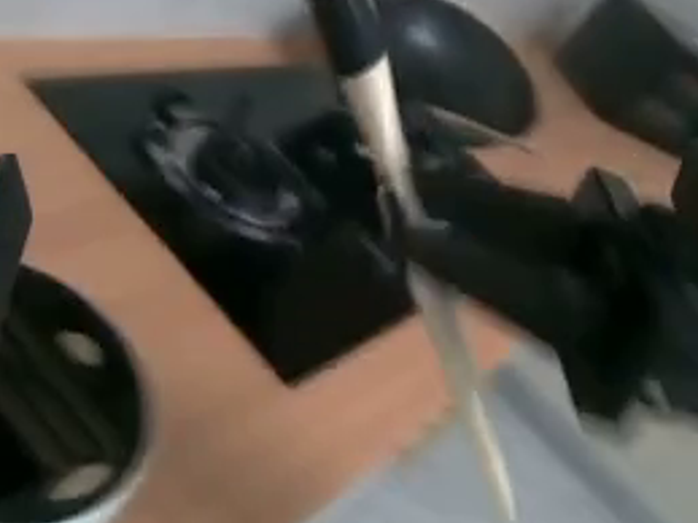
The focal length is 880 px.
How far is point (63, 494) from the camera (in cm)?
32.6
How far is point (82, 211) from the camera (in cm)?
74.9
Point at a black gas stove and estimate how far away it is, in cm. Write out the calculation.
Pixel: (225, 144)
Edges: (168, 70), (389, 325)
Size in pixels = √((389 - 168)² + (325 - 70)²) = 337 px
Physical size ≈ 37.4 cm
Depth = focal length · physical size / size in pixels = 880 · 37.4 / 337 = 97.7 cm
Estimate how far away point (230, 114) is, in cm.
99.9
